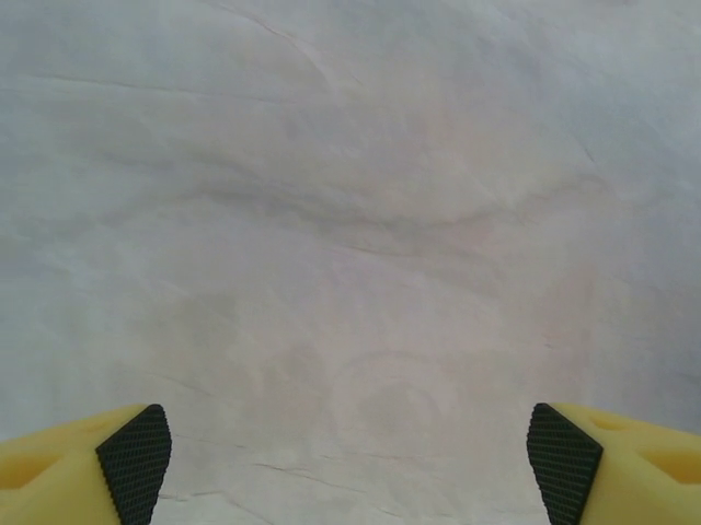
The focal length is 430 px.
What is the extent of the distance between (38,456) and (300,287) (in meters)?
0.121

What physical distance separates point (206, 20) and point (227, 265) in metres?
0.108

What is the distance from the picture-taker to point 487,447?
0.669 ft

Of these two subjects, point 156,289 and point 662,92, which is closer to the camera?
point 156,289

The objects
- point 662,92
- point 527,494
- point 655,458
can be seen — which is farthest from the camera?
point 662,92

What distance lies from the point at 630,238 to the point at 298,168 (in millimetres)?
201

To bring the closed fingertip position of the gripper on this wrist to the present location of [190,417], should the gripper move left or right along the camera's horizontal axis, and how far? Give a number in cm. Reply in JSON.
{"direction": "left", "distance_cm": 6.0}

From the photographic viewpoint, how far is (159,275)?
6.58 inches

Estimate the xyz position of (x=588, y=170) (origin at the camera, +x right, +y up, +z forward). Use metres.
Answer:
(0.142, 0.055, 0.248)

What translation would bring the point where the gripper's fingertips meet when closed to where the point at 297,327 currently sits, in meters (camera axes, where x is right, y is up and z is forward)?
(-0.021, 0.008, 0.089)

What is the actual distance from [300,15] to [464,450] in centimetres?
21.8

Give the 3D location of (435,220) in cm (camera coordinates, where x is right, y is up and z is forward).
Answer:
(4.4, 2.1, 21.0)

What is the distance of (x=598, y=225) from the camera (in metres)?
0.245

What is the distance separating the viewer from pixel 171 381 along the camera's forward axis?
6.45 inches

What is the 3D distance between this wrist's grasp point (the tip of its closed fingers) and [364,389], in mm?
98

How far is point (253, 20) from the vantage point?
19.3 cm

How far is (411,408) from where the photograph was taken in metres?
0.194

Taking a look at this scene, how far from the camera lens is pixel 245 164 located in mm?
184

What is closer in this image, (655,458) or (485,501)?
(655,458)

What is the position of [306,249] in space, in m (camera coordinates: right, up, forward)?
(-0.017, 0.006, 0.188)

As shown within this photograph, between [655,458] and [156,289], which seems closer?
[655,458]

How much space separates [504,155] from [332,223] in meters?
0.106

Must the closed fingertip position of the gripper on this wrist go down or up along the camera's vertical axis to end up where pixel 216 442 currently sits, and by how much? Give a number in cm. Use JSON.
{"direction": "down", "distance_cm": 3.4}

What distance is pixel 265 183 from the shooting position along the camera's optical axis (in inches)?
7.30

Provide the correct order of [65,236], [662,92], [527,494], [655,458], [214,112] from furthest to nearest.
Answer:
[662,92] > [527,494] > [214,112] > [65,236] > [655,458]

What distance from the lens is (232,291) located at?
175 mm

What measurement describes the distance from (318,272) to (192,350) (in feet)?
0.198
